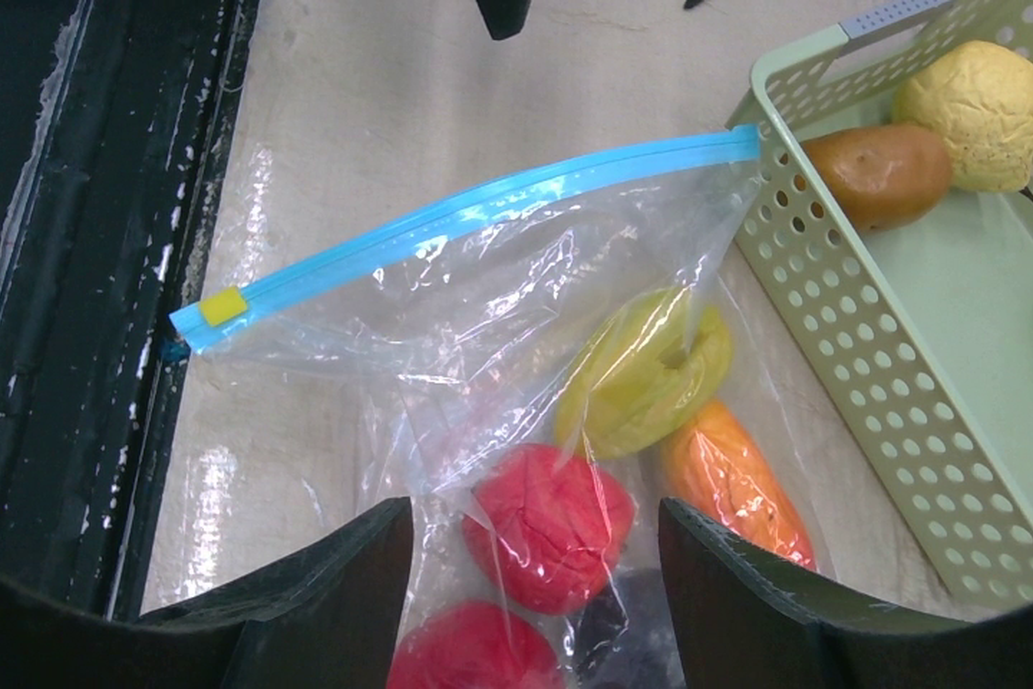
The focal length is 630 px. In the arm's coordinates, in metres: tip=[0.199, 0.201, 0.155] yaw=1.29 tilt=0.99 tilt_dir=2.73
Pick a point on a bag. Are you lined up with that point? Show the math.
Bag: pixel (514, 329)
Spot straight below the gripper: (488, 507)
Gap right in the image ≈ 0.008 m
Gap up in the image ≈ 0.067 m
Image right, in the arm's axes = (cos(yaw), sin(yaw)) = (cos(1.29), sin(1.29)) = (0.277, 0.961)
Image up, in the arm's axes = (-sin(yaw), cos(yaw)) = (-0.961, 0.277)
Move = gap right * image right + gap up * image up = 0.008 * (0.277, 0.961) + 0.067 * (-0.961, 0.277) = (-0.062, 0.026) m
New position = tip + move = (0.199, 0.201) + (-0.062, 0.026) = (0.137, 0.227) m
Length of the move = sqrt((-0.062)^2 + 0.026^2) = 0.067 m
Lined up (within 0.02 m)? 0.067 >= 0.02, so no
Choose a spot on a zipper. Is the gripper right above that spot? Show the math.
Zipper: pixel (514, 194)
Spot straight below the gripper: (488, 507)
Gap right in the image ≈ 0.002 m
Gap up in the image ≈ 0.108 m
Image right, in the arm's axes = (cos(yaw), sin(yaw)) = (cos(1.29), sin(1.29)) = (0.277, 0.961)
Image up, in the arm's axes = (-sin(yaw), cos(yaw)) = (-0.961, 0.277)
Move = gap right * image right + gap up * image up = 0.002 * (0.277, 0.961) + 0.108 * (-0.961, 0.277) = (-0.103, 0.032) m
New position = tip + move = (0.199, 0.201) + (-0.103, 0.032) = (0.096, 0.233) m
Length of the move = sqrt((-0.103)^2 + 0.032^2) = 0.108 m
Lined up (within 0.02 m)? 0.108 >= 0.02, so no
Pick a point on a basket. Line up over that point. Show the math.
Basket: pixel (979, 369)
Spot straight below the gripper: (488, 507)
Gap right in the image ≈ 0.291 m
Gap up in the image ≈ 0.076 m
Image right, in the arm's axes = (cos(yaw), sin(yaw)) = (cos(1.29), sin(1.29)) = (0.277, 0.961)
Image up, in the arm's axes = (-sin(yaw), cos(yaw)) = (-0.961, 0.277)
Move = gap right * image right + gap up * image up = 0.291 * (0.277, 0.961) + 0.076 * (-0.961, 0.277) = (0.008, 0.301) m
New position = tip + move = (0.199, 0.201) + (0.008, 0.301) = (0.207, 0.502) m
Length of the move = sqrt(0.008^2 + 0.301^2) = 0.301 m
Already lined up (within 0.02 m)? 0.301 >= 0.02, so no
